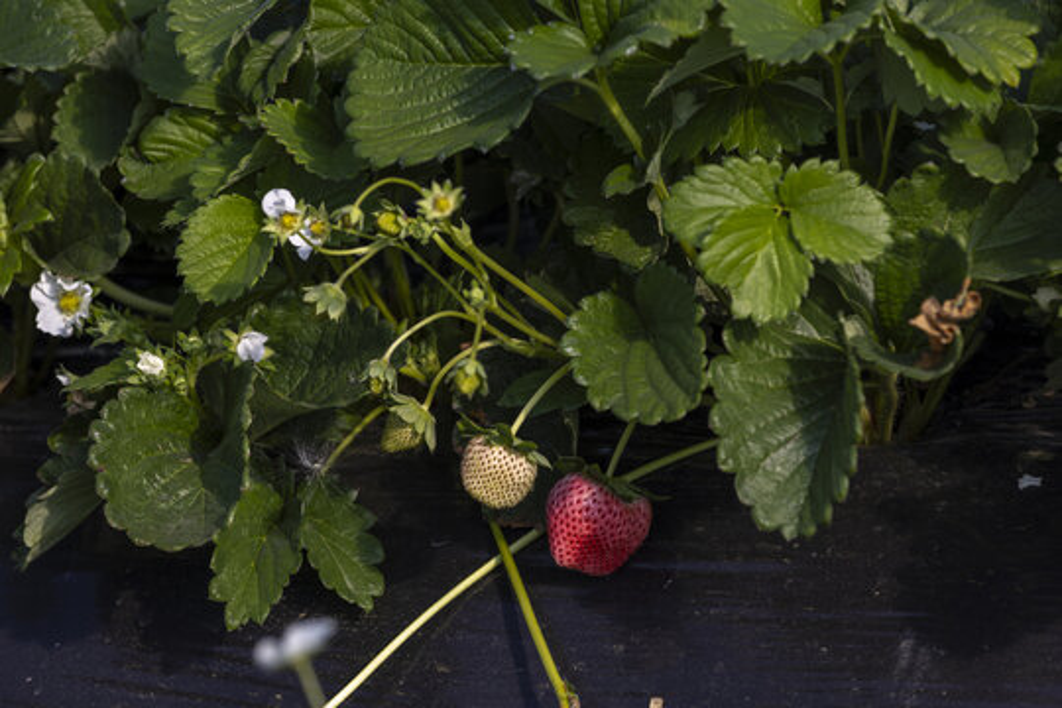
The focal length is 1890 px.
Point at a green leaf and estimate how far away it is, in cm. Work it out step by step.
Pixel: (787, 421)
Endpoints: (775, 325), (799, 531)
Apparent span = √((799 - 775)² + (531 - 325)²) = 207 px
Physical span ≈ 6.7 cm
Distance = focal length · physical span / apparent span = 1890 · 6.7 / 207 = 61.2 cm
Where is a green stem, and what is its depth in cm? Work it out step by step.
Pixel: (840, 109)
Endpoints: (836, 56), (844, 168)
Apparent span = √((844 - 836)² + (168 - 56)²) = 112 px
Physical span ≈ 3.7 cm
Distance = focal length · physical span / apparent span = 1890 · 3.7 / 112 = 62.4 cm
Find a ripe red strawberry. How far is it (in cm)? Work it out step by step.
Pixel: (594, 526)
Endpoints: (547, 508), (642, 541)
Apparent span = √((642 - 547)² + (541 - 508)²) = 101 px
Physical span ≈ 3.4 cm
Distance = focal length · physical span / apparent span = 1890 · 3.4 / 101 = 63.6 cm
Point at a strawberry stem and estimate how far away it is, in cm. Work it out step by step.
Pixel: (539, 396)
Endpoints: (514, 433), (569, 362)
Apparent span = √((569 - 514)² + (433 - 362)²) = 90 px
Physical span ≈ 3.0 cm
Distance = focal length · physical span / apparent span = 1890 · 3.0 / 90 = 63.0 cm
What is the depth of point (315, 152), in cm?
68.0
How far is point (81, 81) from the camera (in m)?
0.754
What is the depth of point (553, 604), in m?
0.651
